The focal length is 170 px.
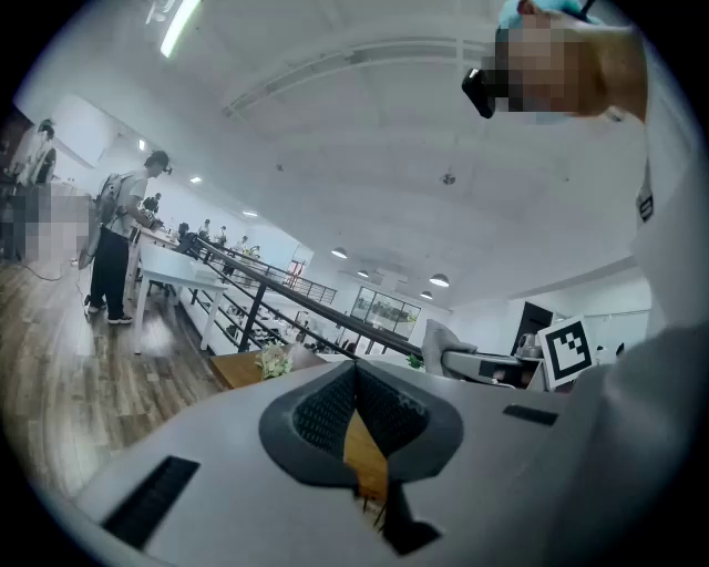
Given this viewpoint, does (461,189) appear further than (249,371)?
Yes

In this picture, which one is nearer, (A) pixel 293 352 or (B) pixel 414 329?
(A) pixel 293 352

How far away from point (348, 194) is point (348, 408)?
413.8cm

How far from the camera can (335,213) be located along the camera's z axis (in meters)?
4.483

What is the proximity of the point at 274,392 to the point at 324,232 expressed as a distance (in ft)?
18.536

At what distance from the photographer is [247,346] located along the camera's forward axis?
4.690ft

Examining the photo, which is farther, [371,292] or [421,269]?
[371,292]

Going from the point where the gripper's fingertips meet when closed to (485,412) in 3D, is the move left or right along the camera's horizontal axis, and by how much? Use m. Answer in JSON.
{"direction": "right", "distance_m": 0.046}

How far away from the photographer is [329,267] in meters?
6.611

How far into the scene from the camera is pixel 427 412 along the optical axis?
0.054m

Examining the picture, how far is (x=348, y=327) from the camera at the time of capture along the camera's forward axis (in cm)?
109.4

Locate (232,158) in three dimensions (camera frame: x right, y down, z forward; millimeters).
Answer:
(-2343, -2379, 2385)

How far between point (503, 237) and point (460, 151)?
209.2 cm

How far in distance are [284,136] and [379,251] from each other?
399.8 cm

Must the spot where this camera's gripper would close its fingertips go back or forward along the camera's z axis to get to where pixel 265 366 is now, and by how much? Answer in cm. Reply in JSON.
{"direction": "forward", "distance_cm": 48.4}

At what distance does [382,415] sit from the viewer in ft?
0.249

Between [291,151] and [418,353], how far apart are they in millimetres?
4081

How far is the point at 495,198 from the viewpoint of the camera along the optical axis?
2163 mm

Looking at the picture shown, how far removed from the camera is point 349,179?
3229 millimetres

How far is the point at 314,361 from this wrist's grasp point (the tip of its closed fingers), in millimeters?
912

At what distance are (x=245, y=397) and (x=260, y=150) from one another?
4.302m

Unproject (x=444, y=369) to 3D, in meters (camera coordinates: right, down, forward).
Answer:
(0.128, 0.123, 0.201)

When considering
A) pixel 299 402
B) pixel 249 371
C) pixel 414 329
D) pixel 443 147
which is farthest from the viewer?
pixel 414 329

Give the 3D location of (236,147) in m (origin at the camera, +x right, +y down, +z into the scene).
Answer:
(-2.250, -2.585, 2.321)

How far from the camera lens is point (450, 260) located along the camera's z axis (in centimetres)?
422.1

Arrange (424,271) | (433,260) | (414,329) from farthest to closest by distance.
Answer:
(414,329) → (424,271) → (433,260)

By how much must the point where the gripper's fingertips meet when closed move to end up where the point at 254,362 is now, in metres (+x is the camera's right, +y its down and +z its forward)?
(-0.443, 0.305, 0.524)
